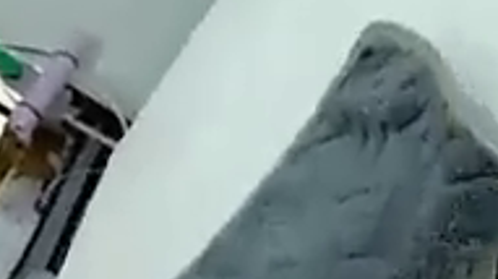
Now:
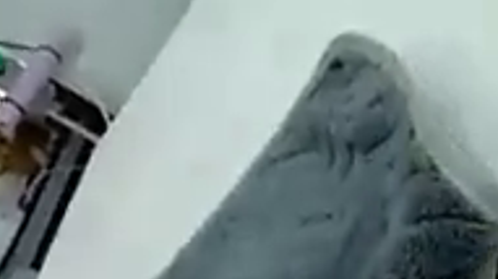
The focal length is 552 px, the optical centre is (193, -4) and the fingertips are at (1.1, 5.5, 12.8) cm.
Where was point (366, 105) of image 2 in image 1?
[398, 87]
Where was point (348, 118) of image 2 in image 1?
[380, 101]
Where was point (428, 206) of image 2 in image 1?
[464, 167]
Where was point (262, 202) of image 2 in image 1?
[295, 186]
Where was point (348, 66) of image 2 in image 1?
[378, 54]
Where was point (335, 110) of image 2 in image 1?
[366, 95]
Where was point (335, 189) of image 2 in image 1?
[370, 165]
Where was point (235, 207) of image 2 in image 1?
[269, 192]
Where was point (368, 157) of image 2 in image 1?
[402, 133]
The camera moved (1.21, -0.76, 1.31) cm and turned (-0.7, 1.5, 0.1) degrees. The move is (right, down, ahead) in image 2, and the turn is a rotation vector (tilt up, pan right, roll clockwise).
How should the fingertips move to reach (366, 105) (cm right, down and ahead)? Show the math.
In image 1: (398, 87)
Lens distortion: noticeable, but triangulation still works here
Without the rotation = (398, 87) rotated by (0.7, -1.5, -0.1) degrees = (381, 79)
Shift in y = 79 - 105 = -26 px
Pixels from centre = 79 - (-4) = 83 px
Depth = (focal length * move down - pixels from centre * move ahead) / shift = (552 * (-0.76) - 83 * 1.31) / (-26) = (-419.52 - 108.73) / (-26) = -528.25 / (-26) = 20.3 cm
Right of the camera: about 6.6 cm
Down from the camera: about 4.2 cm
Offset = (right, down, depth) - fingertips = (6.6, 4.2, 20.3) - (1.1, 5.5, 12.8) = (5.5, -1.3, 7.5) cm
Would the fingertips close on that exact spot? no
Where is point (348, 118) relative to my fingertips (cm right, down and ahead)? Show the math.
In image 1: (380, 101)
Lens distortion: noticeable, but triangulation still works here
Without the rotation = (380, 101) rotated by (0.7, -1.5, -0.1) degrees = (364, 93)
Shift in y = 93 - 118 = -25 px
Pixels from centre = 93 - (-4) = 97 px
Depth = (focal length * move down - pixels from centre * move ahead) / shift = (552 * (-0.76) - 97 * 1.31) / (-25) = (-419.52 - 127.07) / (-25) = -546.59 / (-25) = 21.9 cm
Right of the camera: about 6.4 cm
Down from the camera: about 5.1 cm
Offset = (right, down, depth) - fingertips = (6.4, 5.1, 21.9) - (1.1, 5.5, 12.8) = (5.3, -0.4, 9.1) cm
Would the fingertips close on that exact spot? no
